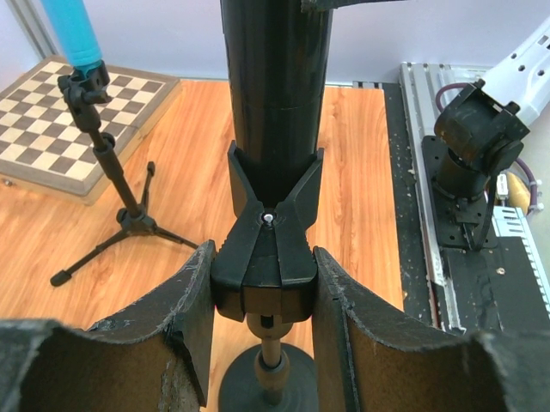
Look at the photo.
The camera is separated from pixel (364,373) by 69 mm.
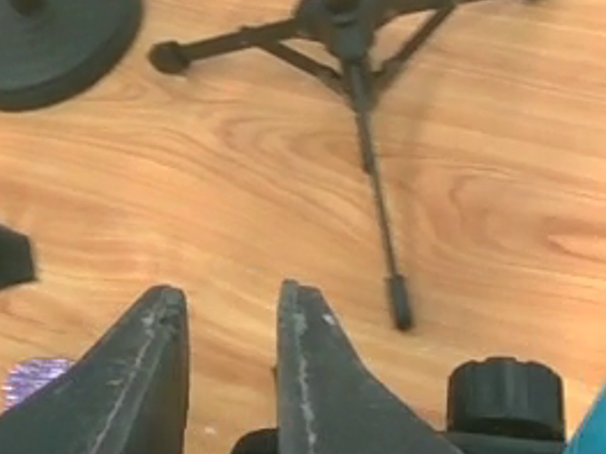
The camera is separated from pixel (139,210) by 448 mm.
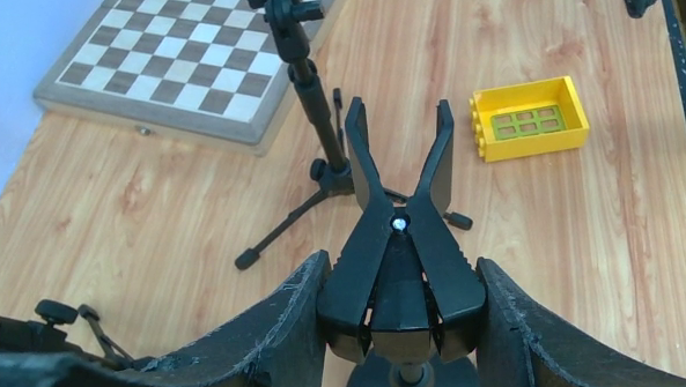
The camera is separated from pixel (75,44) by 639 mm.
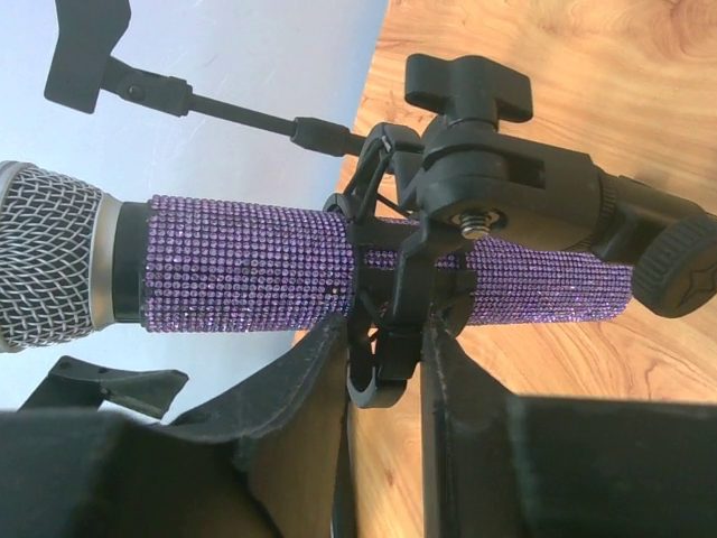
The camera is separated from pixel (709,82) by 230 mm.
